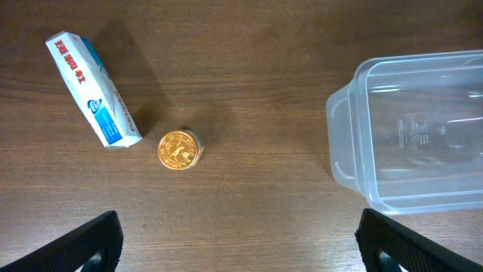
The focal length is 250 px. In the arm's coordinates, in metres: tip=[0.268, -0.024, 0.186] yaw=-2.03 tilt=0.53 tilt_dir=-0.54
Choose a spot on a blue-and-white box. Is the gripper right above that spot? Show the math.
Blue-and-white box: at (86, 78)
Going straight down, the gripper lands at: (233, 176)
Error right in the image ≈ -0.148 m
Error up in the image ≈ 0.100 m
Image right, in the arm's axes = (cos(yaw), sin(yaw)) = (cos(-2.03), sin(-2.03)) = (-0.443, -0.896)
Image up, in the arm's axes = (-sin(yaw), cos(yaw)) = (0.896, -0.443)
Move = error right * image right + error up * image up = -0.148 * (-0.443, -0.896) + 0.100 * (0.896, -0.443) = (0.155, 0.088) m
New position = tip + move = (0.268, -0.024) + (0.155, 0.088) = (0.423, 0.064) m
Length of the move = sqrt(0.155^2 + 0.088^2) = 0.178 m
Lined up (within 0.02 m)? 0.178 >= 0.02, so no
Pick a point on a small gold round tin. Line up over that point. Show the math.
Small gold round tin: at (179, 146)
Going straight down, the gripper lands at: (233, 176)
Error right in the image ≈ -0.053 m
Error up in the image ≈ 0.033 m
Image right, in the arm's axes = (cos(yaw), sin(yaw)) = (cos(-2.03), sin(-2.03)) = (-0.443, -0.896)
Image up, in the arm's axes = (-sin(yaw), cos(yaw)) = (0.896, -0.443)
Move = error right * image right + error up * image up = -0.053 * (-0.443, -0.896) + 0.033 * (0.896, -0.443) = (0.053, 0.033) m
New position = tip + move = (0.268, -0.024) + (0.053, 0.033) = (0.321, 0.009) m
Length of the move = sqrt(0.053^2 + 0.033^2) = 0.062 m
Lined up before moving (within 0.02 m)? 0.062 >= 0.02, so no
